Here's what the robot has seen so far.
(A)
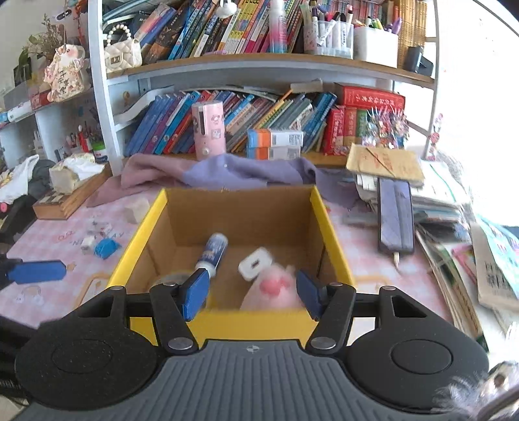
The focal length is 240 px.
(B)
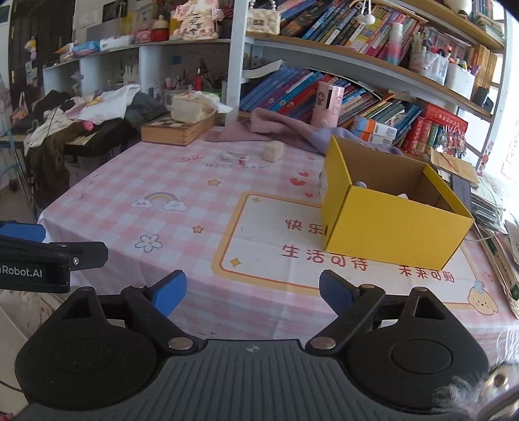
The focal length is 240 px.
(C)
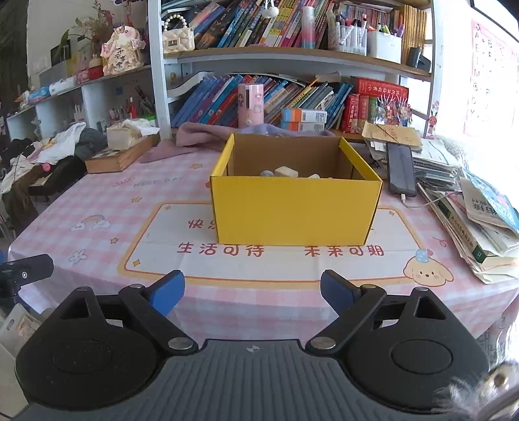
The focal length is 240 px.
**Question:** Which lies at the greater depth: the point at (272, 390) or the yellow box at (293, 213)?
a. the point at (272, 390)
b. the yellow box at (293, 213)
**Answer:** b

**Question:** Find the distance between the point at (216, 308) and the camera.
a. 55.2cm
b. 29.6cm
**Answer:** b

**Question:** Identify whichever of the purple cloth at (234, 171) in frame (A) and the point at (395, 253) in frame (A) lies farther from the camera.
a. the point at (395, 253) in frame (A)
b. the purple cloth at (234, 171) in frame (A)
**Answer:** b

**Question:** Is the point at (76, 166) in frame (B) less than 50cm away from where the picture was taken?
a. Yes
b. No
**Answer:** b

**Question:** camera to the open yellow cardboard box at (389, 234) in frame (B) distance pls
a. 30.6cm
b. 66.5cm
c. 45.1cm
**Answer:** a

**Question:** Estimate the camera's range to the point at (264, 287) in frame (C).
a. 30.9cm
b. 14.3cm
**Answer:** a

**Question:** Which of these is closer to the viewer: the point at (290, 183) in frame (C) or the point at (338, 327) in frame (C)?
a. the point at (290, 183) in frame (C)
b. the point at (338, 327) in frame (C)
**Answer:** b

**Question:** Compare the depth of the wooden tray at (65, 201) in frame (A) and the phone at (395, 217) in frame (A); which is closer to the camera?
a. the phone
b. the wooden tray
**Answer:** a

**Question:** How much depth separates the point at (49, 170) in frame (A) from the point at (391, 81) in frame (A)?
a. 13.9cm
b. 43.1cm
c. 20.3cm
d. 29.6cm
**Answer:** c

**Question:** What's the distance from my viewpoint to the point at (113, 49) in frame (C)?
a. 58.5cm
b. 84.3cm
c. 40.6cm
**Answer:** a

